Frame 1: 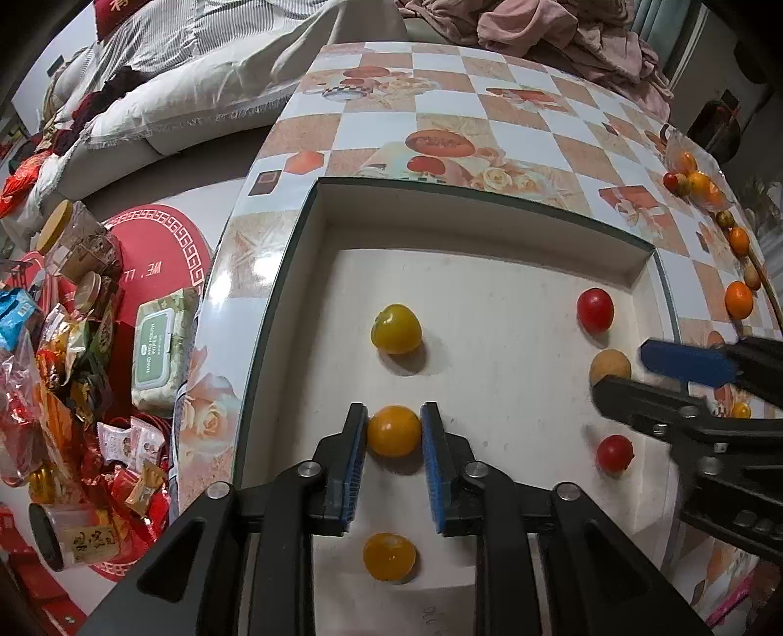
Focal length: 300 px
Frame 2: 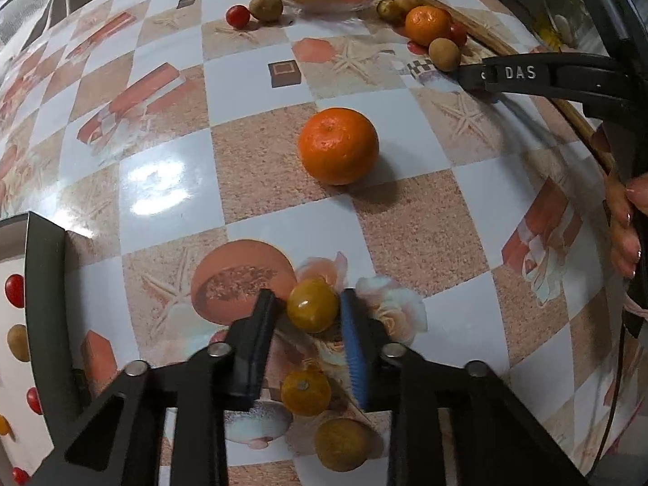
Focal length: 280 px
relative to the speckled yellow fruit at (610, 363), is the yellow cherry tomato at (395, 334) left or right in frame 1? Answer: left
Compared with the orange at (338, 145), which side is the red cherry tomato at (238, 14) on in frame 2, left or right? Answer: left
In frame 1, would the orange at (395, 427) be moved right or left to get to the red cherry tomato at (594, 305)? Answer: right
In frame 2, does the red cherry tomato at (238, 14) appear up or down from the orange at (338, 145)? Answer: up
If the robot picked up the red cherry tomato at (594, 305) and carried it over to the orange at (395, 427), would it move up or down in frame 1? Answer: down
